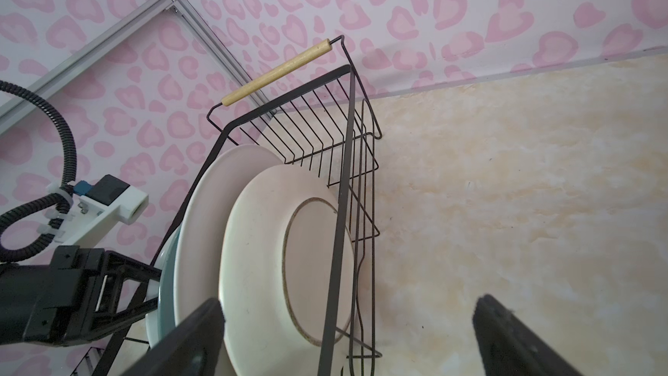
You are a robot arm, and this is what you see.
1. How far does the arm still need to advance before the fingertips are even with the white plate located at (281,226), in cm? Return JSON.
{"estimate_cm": 11.9}
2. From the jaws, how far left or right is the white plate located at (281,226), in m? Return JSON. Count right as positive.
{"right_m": -0.056}
